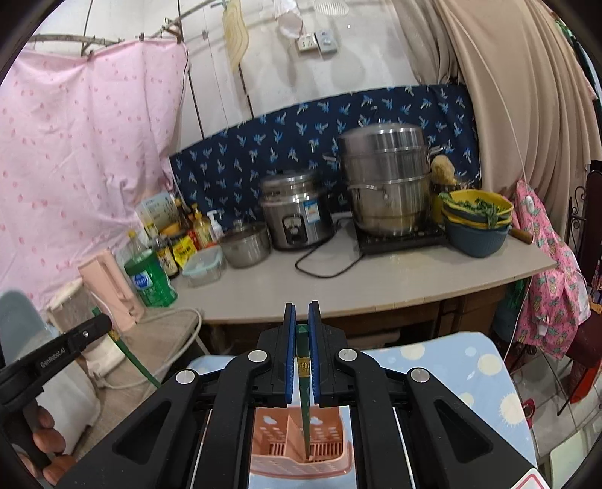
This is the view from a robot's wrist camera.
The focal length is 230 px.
Q1. Which is nearer to the camera, would you say: the surface at (397, 281) or the surface at (150, 102)?
A1. surface at (397, 281)

Q2. Compute the depth of the surface at (115, 203) in camera coordinates. Use millimeters. Number only.
A2. 687

Q3. I'm wondering how far the surface at (115, 203) is from the surface at (379, 155). Use millimeters. Number only.
A3. 952

Q4. Roughly how far is the surface at (317, 63) from the surface at (397, 281) in the actual scene? Use millimeters. Number only.
A4. 985

Q5. When you look at this photo, can you tell me which of the two, the surface at (294, 55) or the surface at (379, 155), is positioned farther away from the camera that took it?
A5. surface at (294, 55)

Q6. Where along the depth axis is the surface at (484, 149), counting from the camera? Use millimeters. Number only.
A6. 650

Q7. How far off is the surface at (317, 63) from whoever took this picture? Use millimeters. Number only.
A7. 805

